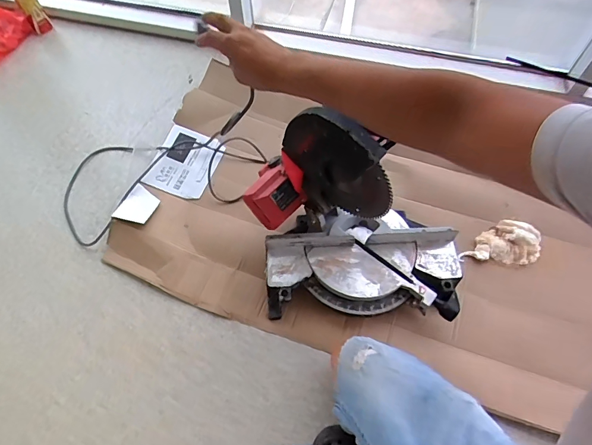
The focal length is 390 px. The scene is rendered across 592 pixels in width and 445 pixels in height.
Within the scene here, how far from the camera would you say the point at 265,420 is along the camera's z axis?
2.670ft

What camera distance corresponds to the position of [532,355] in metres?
0.853

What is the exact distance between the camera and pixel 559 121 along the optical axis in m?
0.319

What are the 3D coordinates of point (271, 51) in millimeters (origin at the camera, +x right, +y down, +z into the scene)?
(-33, -230, 529)

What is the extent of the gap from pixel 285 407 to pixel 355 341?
21.1 centimetres

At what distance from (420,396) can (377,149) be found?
397 millimetres

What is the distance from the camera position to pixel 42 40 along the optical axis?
135.9 centimetres

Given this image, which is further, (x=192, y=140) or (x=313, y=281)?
(x=192, y=140)

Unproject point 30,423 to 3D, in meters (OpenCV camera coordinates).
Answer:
(-0.545, 0.411, 0.807)

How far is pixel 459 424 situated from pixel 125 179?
3.190 feet

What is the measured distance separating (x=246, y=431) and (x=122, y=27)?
4.444ft

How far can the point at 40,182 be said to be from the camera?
1.105 m

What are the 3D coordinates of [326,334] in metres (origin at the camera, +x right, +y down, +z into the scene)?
(0.069, 0.250, 0.883)

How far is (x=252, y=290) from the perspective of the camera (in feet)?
3.068

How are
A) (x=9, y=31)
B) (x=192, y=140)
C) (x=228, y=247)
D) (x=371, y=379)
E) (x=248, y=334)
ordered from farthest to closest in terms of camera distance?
(x=9, y=31) > (x=192, y=140) > (x=228, y=247) > (x=248, y=334) > (x=371, y=379)

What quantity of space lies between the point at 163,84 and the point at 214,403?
0.974 metres

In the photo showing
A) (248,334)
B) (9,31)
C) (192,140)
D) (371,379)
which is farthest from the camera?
(9,31)

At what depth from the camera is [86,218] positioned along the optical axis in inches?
41.14

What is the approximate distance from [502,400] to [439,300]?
0.220 metres

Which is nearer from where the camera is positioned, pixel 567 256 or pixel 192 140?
pixel 567 256

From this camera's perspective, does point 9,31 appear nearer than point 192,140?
No

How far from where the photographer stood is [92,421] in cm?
81.9

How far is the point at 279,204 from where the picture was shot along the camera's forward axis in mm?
858
